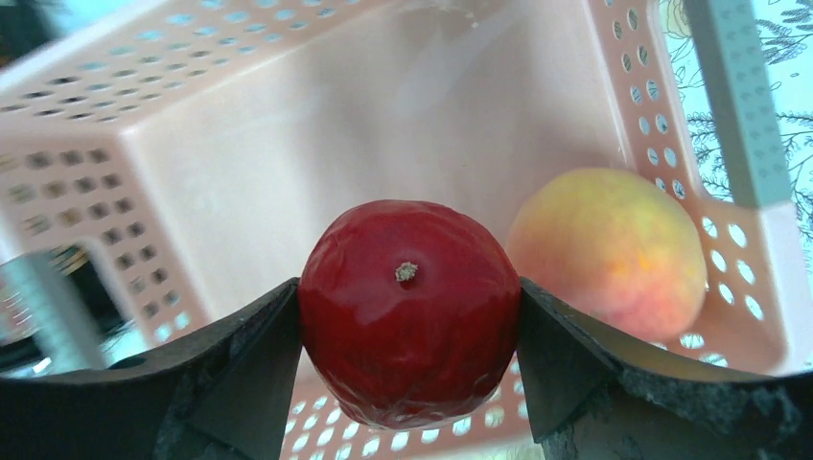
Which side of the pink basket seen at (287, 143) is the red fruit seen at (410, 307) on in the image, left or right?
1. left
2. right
2
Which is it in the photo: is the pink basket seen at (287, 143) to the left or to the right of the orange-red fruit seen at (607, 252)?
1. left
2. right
1
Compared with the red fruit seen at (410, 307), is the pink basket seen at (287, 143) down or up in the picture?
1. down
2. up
2
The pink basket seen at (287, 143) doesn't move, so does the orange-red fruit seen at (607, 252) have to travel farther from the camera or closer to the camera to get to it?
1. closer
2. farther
2
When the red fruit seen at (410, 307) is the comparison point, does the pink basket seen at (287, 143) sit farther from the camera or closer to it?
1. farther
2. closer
1
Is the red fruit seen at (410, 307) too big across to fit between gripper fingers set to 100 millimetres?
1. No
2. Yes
1
